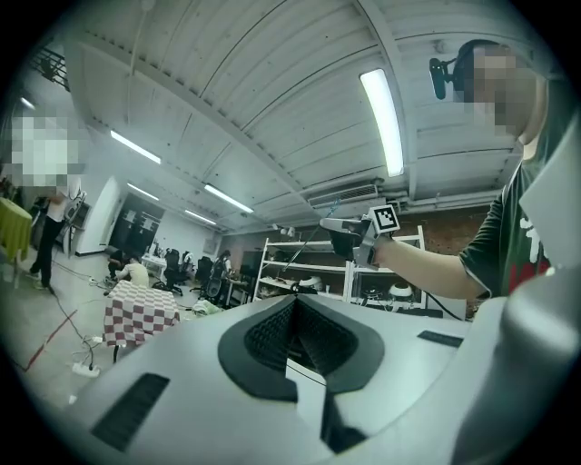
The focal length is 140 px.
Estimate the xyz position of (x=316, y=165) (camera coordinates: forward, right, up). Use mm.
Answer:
(2097, 380, 1062)

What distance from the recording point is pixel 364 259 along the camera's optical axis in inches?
11.78

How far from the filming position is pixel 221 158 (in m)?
2.203

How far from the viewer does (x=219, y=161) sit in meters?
2.277

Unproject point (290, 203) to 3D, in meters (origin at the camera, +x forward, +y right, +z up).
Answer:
(3.376, -0.052, 0.673)

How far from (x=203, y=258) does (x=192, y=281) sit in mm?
1402

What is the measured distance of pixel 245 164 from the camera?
231.4 cm

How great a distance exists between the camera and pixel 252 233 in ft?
15.856

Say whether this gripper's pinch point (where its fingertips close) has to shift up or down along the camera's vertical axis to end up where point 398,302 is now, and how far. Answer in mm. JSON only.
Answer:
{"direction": "down", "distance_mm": 830}

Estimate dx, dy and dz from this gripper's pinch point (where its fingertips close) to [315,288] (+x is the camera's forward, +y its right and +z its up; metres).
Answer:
(2.167, 0.384, -0.954)

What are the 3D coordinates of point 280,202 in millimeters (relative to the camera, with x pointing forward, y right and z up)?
(3364, -323, 718)

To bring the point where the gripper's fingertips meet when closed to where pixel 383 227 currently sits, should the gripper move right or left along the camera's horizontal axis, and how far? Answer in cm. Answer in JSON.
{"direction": "right", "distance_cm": 20.0}

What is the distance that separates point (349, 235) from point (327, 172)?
2158 mm

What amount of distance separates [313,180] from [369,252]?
2.377 meters

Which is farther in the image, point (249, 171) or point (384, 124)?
point (249, 171)

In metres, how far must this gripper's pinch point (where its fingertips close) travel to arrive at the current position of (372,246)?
0.255

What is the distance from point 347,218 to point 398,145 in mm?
1915

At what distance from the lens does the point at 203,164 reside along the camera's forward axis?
7.862 ft

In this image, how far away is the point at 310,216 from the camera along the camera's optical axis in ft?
12.357

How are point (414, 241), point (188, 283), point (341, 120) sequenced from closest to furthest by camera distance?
point (341, 120) → point (414, 241) → point (188, 283)

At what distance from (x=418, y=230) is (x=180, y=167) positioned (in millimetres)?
4678

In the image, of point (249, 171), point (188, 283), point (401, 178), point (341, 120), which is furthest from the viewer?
point (188, 283)

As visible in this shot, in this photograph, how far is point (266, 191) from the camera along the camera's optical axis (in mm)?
3015

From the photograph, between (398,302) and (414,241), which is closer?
(398,302)

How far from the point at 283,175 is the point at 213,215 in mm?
3906

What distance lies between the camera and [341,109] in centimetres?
119.0

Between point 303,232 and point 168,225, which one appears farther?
point 168,225
